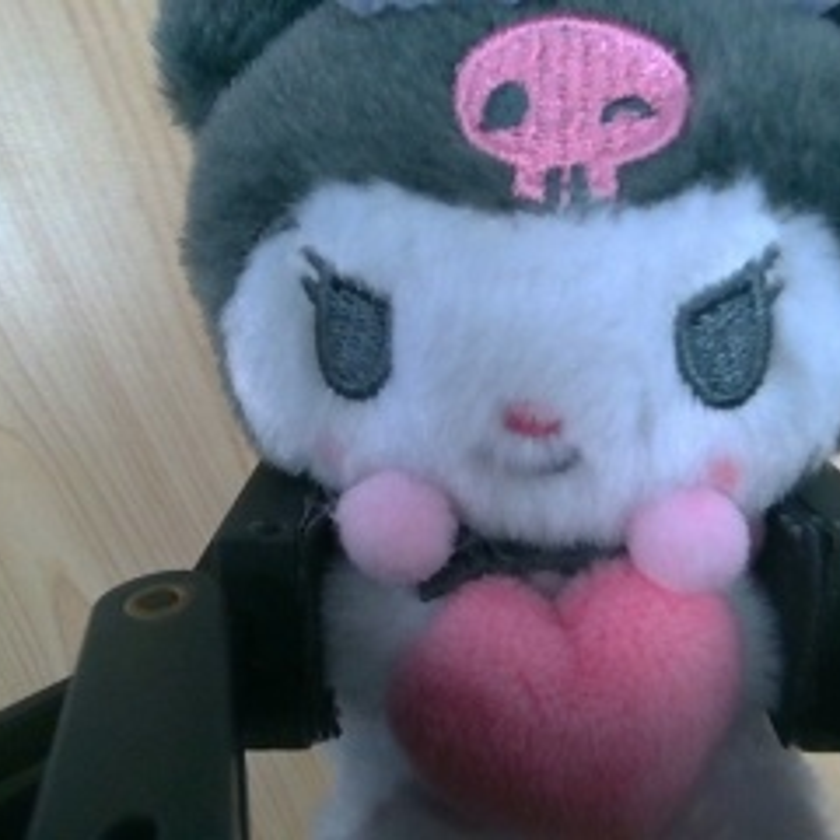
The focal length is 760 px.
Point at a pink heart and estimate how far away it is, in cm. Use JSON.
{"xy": [561, 701], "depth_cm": 6.7}
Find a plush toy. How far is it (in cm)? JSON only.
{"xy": [568, 236], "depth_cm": 6.6}
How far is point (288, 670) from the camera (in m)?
0.075
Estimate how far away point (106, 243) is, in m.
0.185
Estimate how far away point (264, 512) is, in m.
0.076
